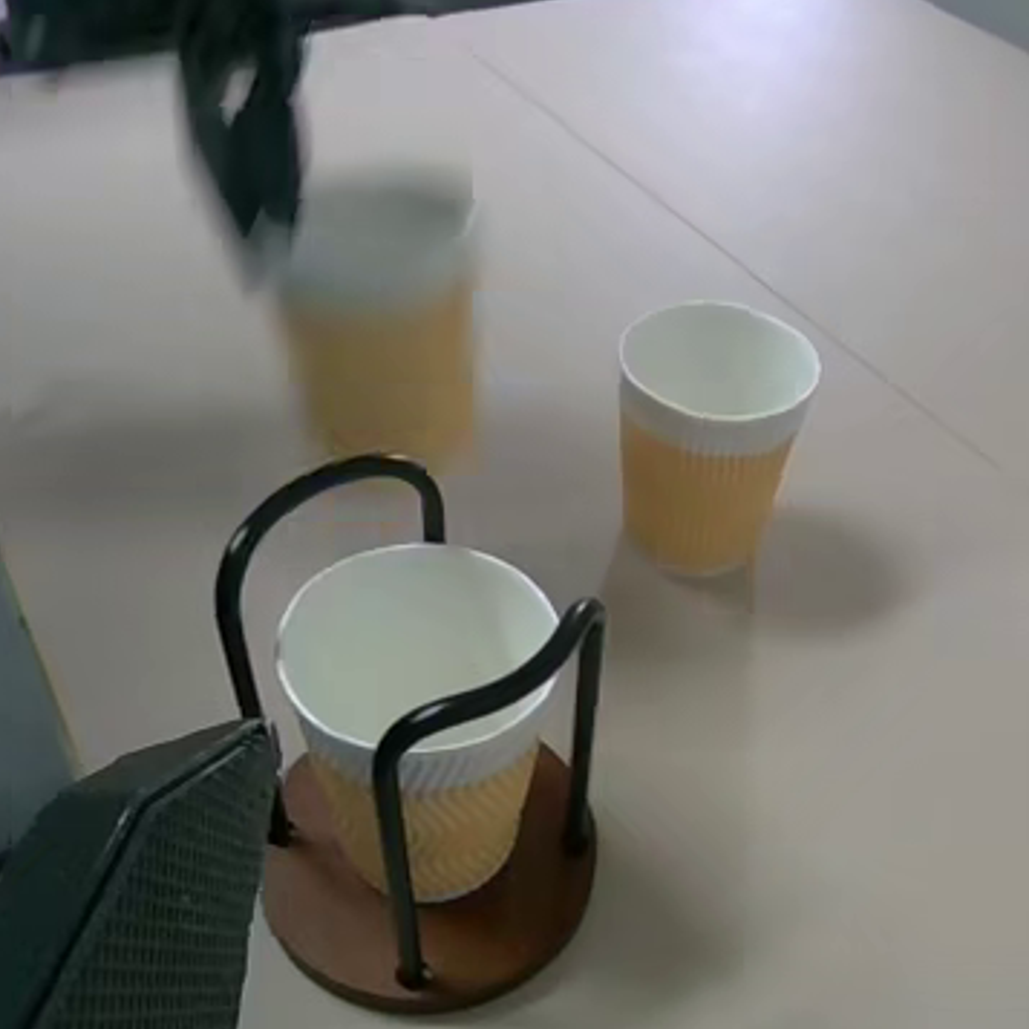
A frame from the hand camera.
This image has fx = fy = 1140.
Q: How far should the jaws open to grab the paper cup seen at x=722, y=381?
1) 3.0 cm
2) 4.2 cm
3) 5.9 cm
A: 3)
Q: Actual length of the paper cup seen at x=722, y=381, please.
1) 4.6 cm
2) 10.0 cm
A: 2)
Q: nearer the camera? the paper cup seen at x=722, y=381 or the holder
1) the holder
2) the paper cup
A: 1)
